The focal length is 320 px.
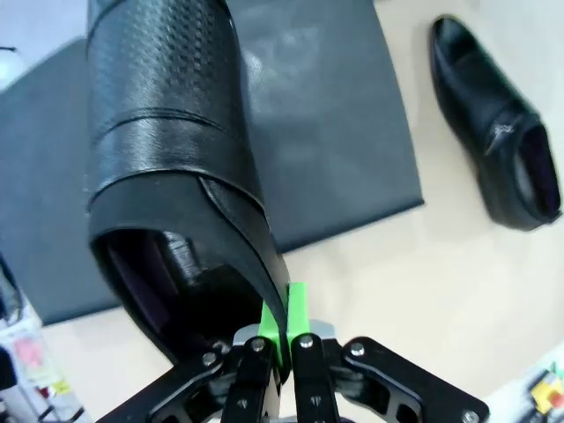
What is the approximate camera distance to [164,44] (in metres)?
0.110

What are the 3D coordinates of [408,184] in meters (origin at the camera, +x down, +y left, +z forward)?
(-0.030, -0.115, 0.278)

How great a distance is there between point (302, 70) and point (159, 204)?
0.191 metres

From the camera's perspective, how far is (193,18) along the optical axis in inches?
4.58

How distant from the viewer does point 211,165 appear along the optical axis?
0.353ft

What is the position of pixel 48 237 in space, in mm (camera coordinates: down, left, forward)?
(20, 234, 258)

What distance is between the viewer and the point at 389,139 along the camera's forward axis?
264mm

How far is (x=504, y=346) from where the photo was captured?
36.8cm

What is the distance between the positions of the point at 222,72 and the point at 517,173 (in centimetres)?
30.3

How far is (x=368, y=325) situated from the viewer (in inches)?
14.14

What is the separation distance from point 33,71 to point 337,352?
325 mm

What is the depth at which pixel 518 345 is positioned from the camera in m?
0.369

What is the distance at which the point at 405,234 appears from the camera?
1.148ft

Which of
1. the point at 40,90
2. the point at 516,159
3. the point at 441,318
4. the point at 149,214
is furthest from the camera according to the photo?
the point at 441,318

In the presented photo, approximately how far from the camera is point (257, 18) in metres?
0.221

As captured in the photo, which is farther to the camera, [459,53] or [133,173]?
[459,53]

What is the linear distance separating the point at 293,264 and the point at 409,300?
0.486ft

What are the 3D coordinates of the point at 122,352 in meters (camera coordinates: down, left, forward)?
(0.177, 0.210, 0.358)

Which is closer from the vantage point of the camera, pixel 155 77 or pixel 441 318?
pixel 155 77

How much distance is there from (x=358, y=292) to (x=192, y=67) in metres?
0.307

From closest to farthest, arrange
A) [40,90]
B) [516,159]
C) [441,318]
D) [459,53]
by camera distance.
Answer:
[40,90]
[516,159]
[459,53]
[441,318]

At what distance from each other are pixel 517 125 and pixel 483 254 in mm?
175

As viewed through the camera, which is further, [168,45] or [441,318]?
[441,318]
